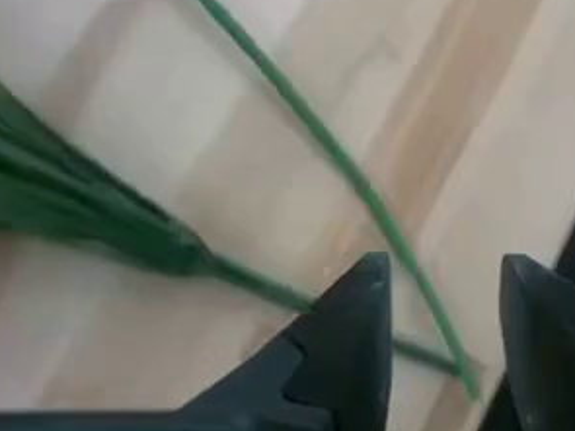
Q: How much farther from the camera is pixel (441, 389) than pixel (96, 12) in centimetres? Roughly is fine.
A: around 4cm
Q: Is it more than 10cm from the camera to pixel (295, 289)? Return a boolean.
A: true
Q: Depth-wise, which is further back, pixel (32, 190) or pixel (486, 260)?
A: pixel (486, 260)
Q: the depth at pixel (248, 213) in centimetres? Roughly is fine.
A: around 20cm
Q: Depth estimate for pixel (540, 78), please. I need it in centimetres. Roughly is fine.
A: around 24cm
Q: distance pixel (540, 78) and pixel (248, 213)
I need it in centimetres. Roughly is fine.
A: around 13cm
